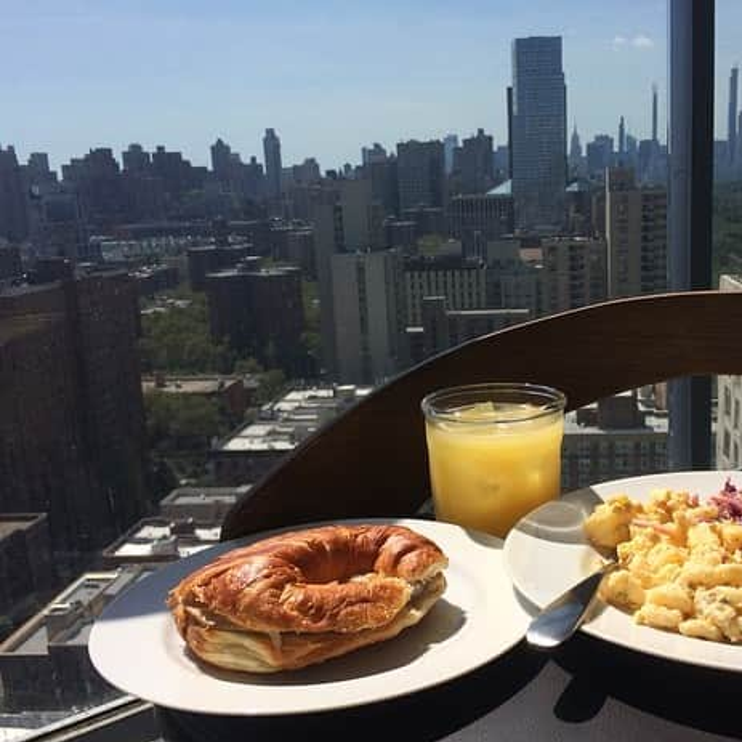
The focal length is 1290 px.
(1) How far does the croissant lie from the point of view of this shot?
A) 24 inches B) 13 inches
Solution: A)
(2) does the metal spoon sit further than 10 inches away from the lens
A) Yes B) No
Solution: A)
(3) How much distance separates the camera from the glass of orange juice near 492,452?
A) 8 inches B) 31 inches C) 16 inches
Solution: B)
(4) How far does the camera sit from the white plate near 330,683?
A) 15 inches B) 23 inches
Solution: B)
(5) Depth to the point at 354,548, please.
A) 27 inches B) 102 inches C) 197 inches D) 52 inches
Solution: A)
(6) Give me the depth of the point at 138,657.
A) 40 inches B) 15 inches C) 24 inches D) 66 inches
Solution: C)
(7) Estimate the camera's range to the point at 92,279.
A) 20 inches B) 9 inches C) 44 inches
Solution: C)
